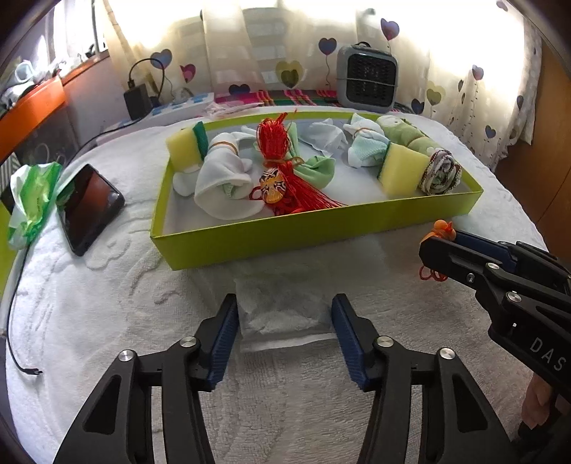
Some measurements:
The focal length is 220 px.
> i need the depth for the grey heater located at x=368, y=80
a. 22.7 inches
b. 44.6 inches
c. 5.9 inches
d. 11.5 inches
d
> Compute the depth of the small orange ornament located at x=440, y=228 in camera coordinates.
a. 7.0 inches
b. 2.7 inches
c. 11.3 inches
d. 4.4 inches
d
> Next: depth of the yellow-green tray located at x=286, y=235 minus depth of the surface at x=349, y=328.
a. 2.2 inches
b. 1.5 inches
b
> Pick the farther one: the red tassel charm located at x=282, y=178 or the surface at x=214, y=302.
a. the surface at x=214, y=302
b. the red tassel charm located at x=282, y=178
b
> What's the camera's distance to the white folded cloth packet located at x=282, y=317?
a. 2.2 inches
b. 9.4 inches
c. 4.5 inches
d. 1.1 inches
c
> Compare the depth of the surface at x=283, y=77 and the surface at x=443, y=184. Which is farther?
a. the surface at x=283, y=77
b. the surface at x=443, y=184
a
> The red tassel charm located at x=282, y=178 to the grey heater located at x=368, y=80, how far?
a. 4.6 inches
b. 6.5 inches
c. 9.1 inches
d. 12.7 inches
d
